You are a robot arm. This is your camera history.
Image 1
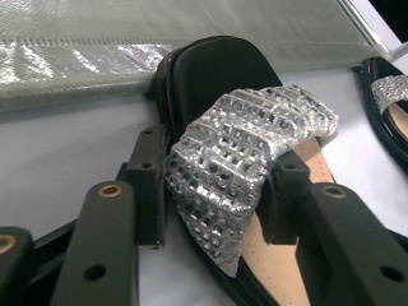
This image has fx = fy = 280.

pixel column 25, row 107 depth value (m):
0.092
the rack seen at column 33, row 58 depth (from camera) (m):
0.100
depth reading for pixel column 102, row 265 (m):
0.048
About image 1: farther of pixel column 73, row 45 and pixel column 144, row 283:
pixel column 73, row 45
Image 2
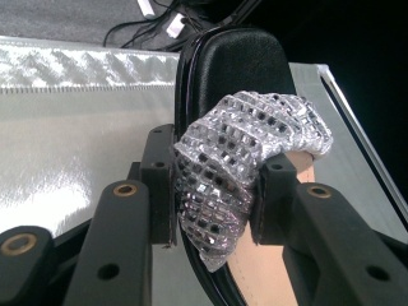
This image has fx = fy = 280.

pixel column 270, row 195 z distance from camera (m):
0.084
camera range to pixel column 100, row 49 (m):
0.172
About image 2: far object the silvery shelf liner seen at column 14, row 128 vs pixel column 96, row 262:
silvery shelf liner seen at column 14, row 128
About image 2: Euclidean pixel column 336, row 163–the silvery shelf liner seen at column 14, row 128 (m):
0.312
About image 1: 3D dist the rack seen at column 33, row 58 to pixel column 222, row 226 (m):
0.093
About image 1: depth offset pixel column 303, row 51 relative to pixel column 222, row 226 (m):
0.147
